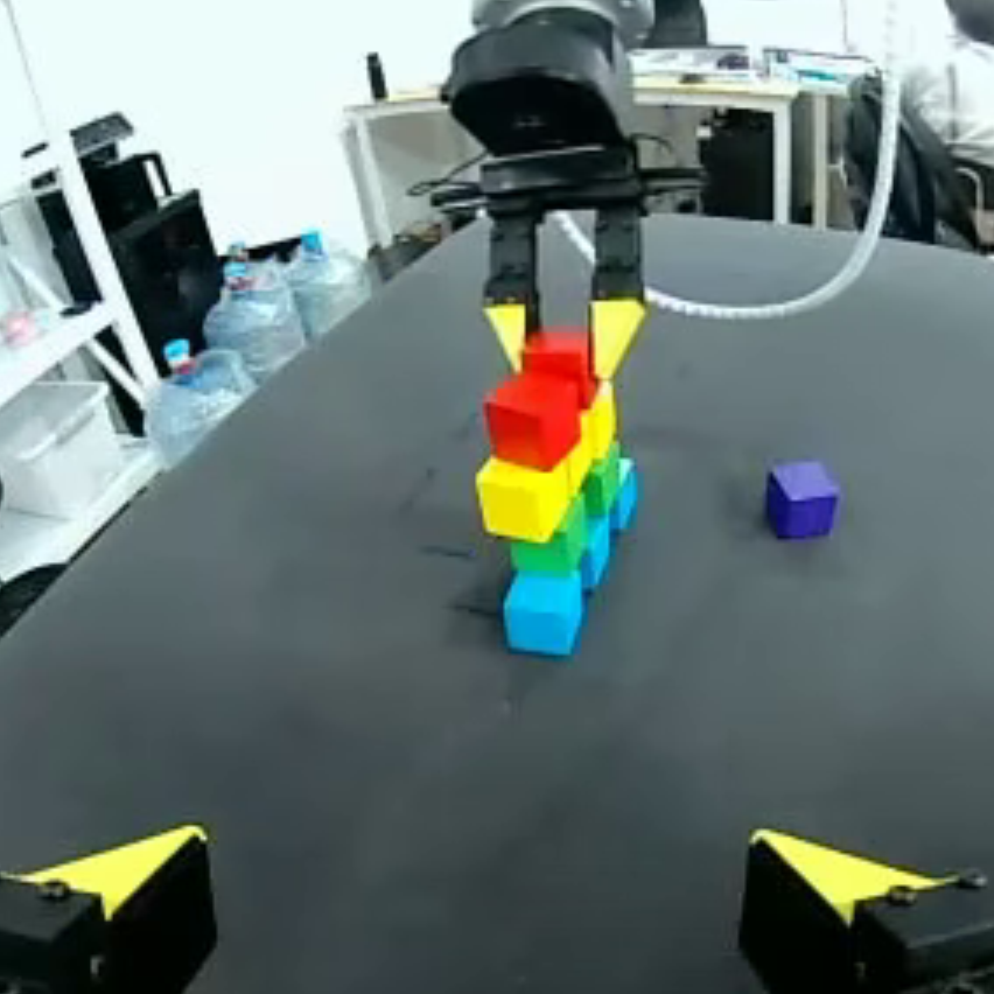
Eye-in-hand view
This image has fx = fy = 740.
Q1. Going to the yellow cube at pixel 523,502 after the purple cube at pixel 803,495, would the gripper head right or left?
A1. left

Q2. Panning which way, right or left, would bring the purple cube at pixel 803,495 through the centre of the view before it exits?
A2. right

